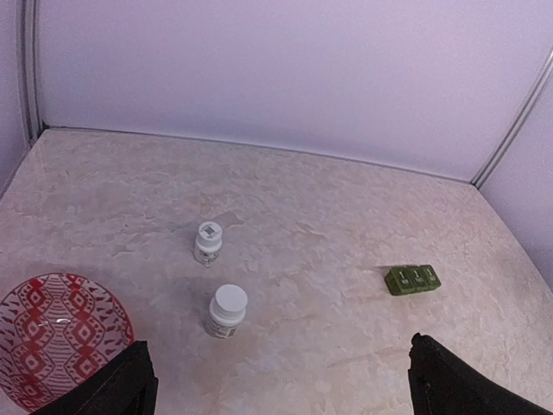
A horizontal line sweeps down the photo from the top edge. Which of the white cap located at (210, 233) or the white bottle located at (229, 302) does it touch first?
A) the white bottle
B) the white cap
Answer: B
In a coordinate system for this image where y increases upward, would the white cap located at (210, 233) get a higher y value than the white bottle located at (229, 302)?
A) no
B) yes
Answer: B
